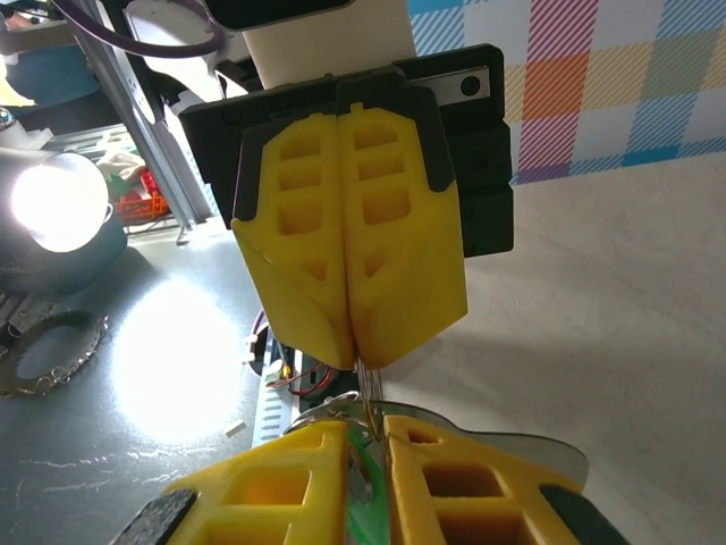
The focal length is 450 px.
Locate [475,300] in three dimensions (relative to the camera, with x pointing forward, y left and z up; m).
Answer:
(0.537, -0.143, -0.032)

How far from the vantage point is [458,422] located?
429mm

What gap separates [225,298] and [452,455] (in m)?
0.573

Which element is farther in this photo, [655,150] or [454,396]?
[655,150]

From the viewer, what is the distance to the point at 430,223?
0.088 meters

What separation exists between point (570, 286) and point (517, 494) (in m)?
0.520

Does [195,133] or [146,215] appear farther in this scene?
[146,215]

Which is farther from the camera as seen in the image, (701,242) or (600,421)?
(701,242)

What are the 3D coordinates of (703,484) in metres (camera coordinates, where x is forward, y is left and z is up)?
(0.357, -0.279, -0.169)

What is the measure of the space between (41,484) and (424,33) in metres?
0.691

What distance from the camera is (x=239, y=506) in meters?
0.061

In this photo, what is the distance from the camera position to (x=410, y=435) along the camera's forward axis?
0.266 ft

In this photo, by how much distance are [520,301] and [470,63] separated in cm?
43.2

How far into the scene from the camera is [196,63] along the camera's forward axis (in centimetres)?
32.1

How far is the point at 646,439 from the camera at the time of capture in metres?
0.388

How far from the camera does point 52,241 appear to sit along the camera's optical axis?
56.1 centimetres

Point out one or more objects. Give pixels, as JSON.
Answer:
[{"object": "keyring", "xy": [365, 385]}, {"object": "key", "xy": [371, 514]}]

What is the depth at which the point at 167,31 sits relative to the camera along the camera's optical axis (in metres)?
0.353
